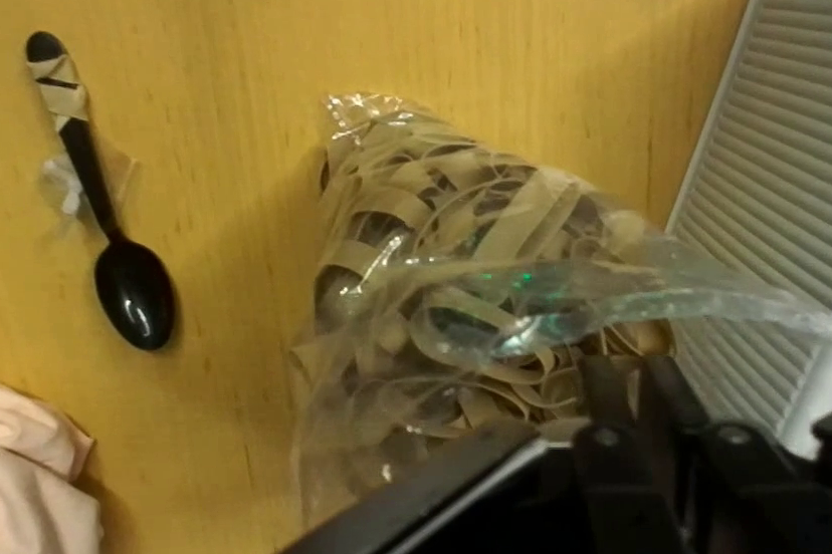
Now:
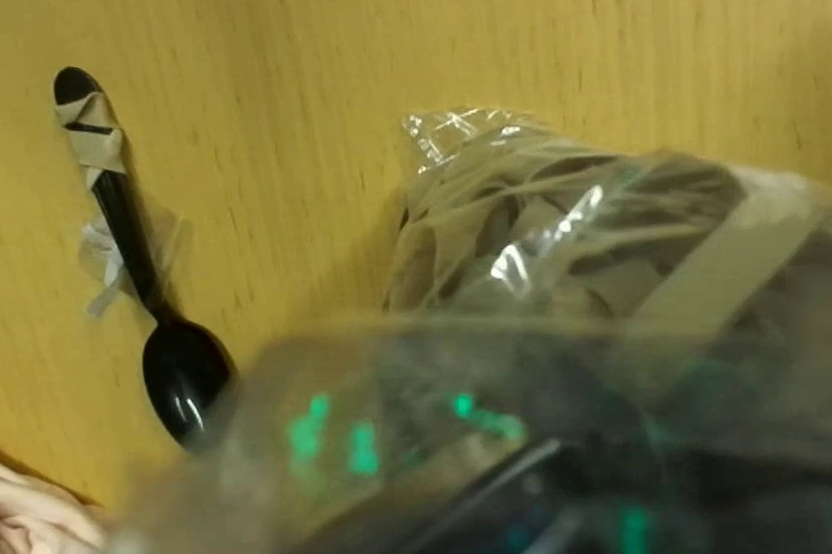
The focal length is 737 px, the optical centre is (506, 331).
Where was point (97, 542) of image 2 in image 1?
[50, 424]
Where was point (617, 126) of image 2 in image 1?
[474, 113]
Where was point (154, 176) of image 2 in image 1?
[110, 124]
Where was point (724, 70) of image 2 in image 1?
[543, 82]
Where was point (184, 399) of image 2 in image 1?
[132, 305]
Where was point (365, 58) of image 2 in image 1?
[293, 50]
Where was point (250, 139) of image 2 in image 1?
[197, 101]
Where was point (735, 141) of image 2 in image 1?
[549, 128]
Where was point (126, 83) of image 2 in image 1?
[89, 49]
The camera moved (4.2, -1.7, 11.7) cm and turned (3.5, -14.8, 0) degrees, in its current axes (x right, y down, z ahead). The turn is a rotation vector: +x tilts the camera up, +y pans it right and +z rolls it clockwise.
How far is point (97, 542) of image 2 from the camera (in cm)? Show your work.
In image 1: (50, 424)
Lens distortion: small
Without the rotation = (50, 424) rotated by (-3.5, 14.8, 0) degrees = (279, 457)
Disparity in x = 279 − 97 = 182 px
Pixels from centre = 279 − 506 = -227 px
Depth = (focal length × move right − pixels from centre × move ahead) ÷ disparity = (737 × 4.2 − (-227) × 11.7) ÷ 182 = (3095.4 − (-2655.9)) ÷ 182 = 5751.3 ÷ 182 = 31.6 cm
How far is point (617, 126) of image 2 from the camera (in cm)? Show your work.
In image 1: (474, 113)
Lens distortion: small
Without the rotation = (474, 113) rotated by (-3.5, 14.8, 0) degrees = (666, 157)
Disparity in x = 666 − 617 = 49 px
Pixels from centre = 666 − 506 = 160 px
Depth = (focal length × move right − pixels from centre × move ahead) ÷ disparity = (737 × 4.2 − 160 × 11.7) ÷ 49 = (3095.4 − 1872) ÷ 49 = 1223.4 ÷ 49 = 25.0 cm
